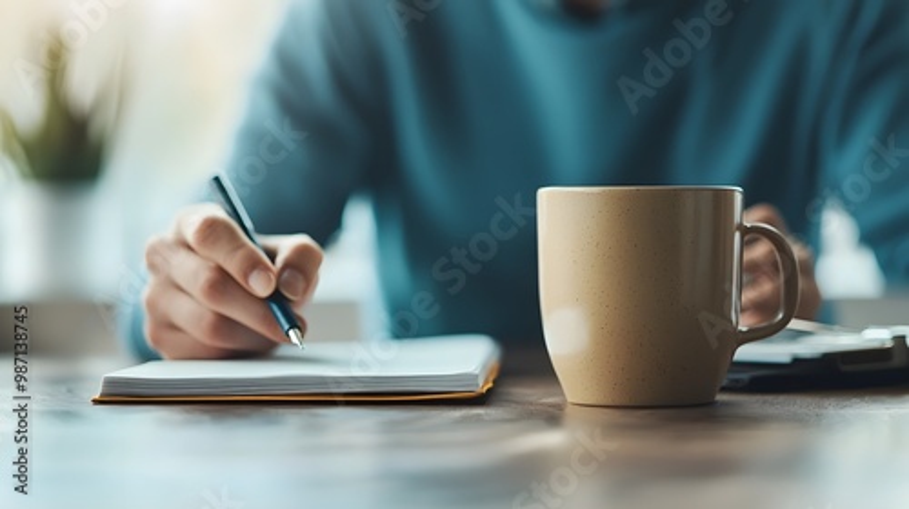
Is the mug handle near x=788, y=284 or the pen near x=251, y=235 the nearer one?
the mug handle
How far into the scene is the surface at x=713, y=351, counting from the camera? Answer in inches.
approx. 33.0 in
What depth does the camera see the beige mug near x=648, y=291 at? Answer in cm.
approx. 82.5 cm
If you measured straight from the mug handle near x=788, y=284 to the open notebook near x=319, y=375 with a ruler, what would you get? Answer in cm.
approx. 22.7 cm
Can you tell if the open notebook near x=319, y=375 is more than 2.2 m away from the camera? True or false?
false
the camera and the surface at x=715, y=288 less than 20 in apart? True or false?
false
